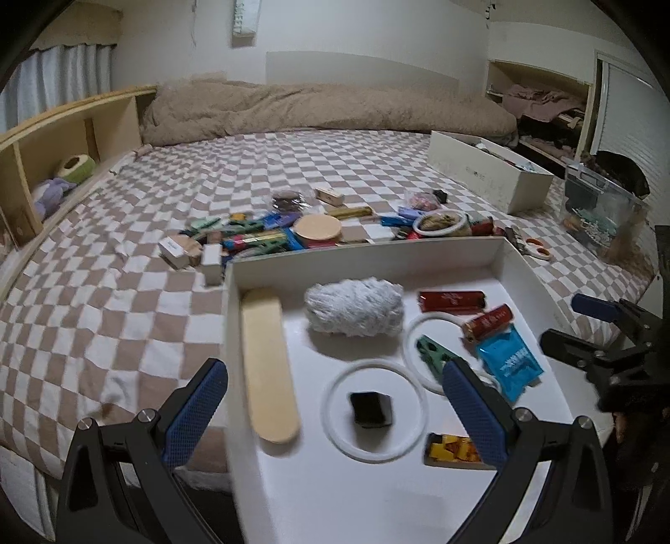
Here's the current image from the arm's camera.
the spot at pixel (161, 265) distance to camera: 0.284 meters
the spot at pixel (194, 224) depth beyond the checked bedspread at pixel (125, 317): 0.130 meters
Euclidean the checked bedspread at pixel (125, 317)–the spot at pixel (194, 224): 0.182 meters
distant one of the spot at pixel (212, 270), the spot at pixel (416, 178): The spot at pixel (416, 178)
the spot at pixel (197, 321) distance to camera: 0.224 meters
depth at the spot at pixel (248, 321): 0.208 meters
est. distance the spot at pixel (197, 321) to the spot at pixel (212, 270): 0.066 meters
